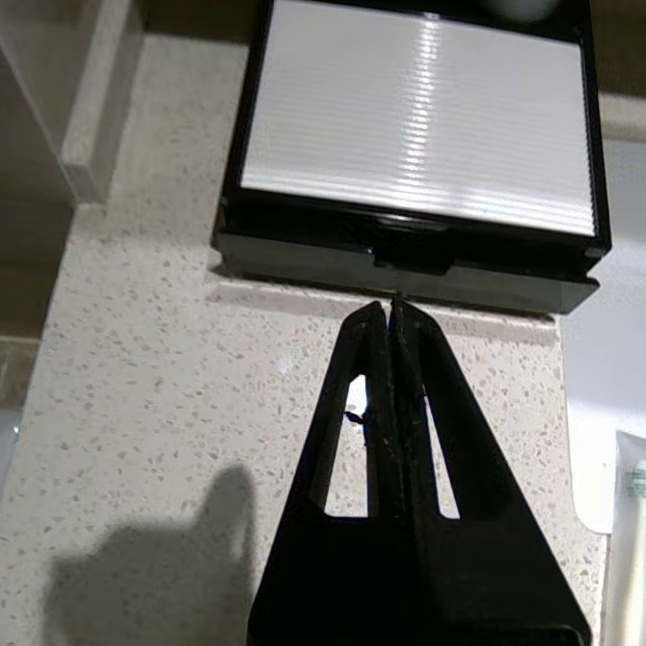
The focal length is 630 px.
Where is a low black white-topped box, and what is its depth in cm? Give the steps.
Pixel: (415, 176)
Edges: (229, 156), (601, 156)
Size in the image = 601 − 229 = 372 px
Real size ≈ 21.6 cm
Distance = focal length × real size ÷ size in the image = 630 × 21.6 ÷ 372 = 36.6 cm
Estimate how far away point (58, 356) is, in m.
0.360
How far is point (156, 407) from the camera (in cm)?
35.5
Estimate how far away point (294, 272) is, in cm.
37.1
